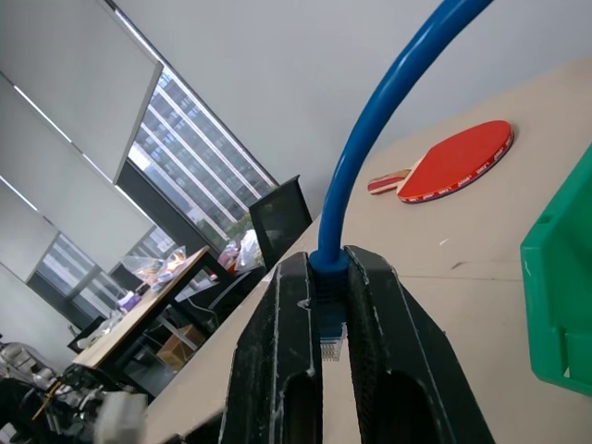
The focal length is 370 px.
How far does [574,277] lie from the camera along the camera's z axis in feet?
0.523

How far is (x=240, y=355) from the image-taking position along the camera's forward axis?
0.064 meters

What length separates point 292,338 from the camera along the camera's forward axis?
6.2 cm

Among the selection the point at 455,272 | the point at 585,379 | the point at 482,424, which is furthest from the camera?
the point at 455,272

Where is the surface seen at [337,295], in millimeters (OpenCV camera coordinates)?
(12, 18, 91)

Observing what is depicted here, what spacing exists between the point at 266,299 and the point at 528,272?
5.52 inches

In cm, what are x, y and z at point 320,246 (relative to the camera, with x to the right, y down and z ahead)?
(0.7, 0.6, 8.7)

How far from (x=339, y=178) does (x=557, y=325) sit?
0.437ft

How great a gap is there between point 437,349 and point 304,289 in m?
0.026

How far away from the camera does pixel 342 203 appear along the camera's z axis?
0.079 metres

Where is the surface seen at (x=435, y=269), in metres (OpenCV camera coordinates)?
(0.127, 0.042, 0.320)

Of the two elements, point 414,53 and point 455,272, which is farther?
point 455,272

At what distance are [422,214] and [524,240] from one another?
0.263 metres

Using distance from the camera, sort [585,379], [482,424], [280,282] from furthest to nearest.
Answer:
[585,379]
[280,282]
[482,424]

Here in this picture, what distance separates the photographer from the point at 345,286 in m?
0.088

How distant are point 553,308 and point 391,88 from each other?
137 mm

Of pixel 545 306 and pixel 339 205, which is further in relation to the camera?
pixel 545 306

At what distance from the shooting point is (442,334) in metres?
0.065

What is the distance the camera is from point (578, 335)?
141 mm

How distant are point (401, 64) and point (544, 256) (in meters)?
0.135

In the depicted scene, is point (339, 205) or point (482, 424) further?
point (339, 205)

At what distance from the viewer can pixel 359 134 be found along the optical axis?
72 mm

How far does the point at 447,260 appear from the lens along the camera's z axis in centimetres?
32.0
